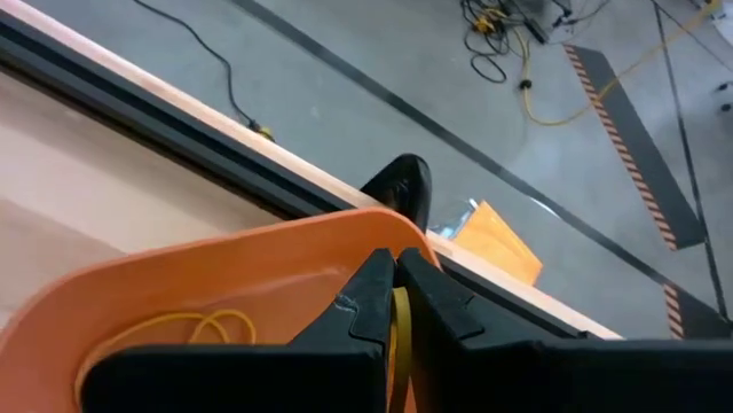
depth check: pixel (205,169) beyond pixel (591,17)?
no
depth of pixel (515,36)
2.28 metres
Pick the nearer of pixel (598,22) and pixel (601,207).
pixel (601,207)
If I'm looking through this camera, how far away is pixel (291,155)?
0.23 metres
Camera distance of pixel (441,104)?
1.71 metres
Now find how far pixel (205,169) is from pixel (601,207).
2.22 metres
